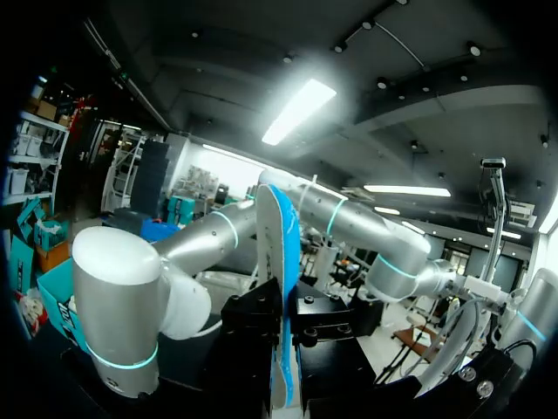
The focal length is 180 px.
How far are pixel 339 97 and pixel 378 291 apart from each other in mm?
3107

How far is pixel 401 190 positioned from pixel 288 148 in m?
3.744

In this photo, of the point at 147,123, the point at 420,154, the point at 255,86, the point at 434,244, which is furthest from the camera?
the point at 434,244

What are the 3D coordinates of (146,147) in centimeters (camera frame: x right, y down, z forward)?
(-136.5, -66.1, 129.7)

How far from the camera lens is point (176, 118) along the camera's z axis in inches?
166.22

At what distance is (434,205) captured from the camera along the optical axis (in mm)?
4554

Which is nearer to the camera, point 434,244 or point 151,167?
point 151,167

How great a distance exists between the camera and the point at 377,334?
6.555 ft

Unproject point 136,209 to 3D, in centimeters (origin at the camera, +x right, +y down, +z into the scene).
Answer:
(-144.7, -7.0, 132.6)

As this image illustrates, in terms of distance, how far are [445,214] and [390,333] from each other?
16.432 feet

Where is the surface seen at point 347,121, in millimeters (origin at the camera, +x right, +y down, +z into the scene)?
(1072, -1687, 2851)

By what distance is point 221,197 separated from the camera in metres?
6.255

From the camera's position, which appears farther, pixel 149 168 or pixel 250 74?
pixel 250 74

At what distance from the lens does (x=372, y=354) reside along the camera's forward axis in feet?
4.987

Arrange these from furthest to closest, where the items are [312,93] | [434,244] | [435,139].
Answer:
1. [434,244]
2. [435,139]
3. [312,93]

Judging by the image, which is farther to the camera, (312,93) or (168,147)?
(312,93)

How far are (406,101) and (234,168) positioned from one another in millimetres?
5853

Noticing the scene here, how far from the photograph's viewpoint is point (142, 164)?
1.308 metres

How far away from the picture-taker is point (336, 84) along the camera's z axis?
2.211 metres

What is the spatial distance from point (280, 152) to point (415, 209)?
17.567 feet

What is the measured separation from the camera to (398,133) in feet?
9.409

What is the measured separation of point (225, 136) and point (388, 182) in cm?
555.2

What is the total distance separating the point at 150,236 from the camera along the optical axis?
1162 millimetres
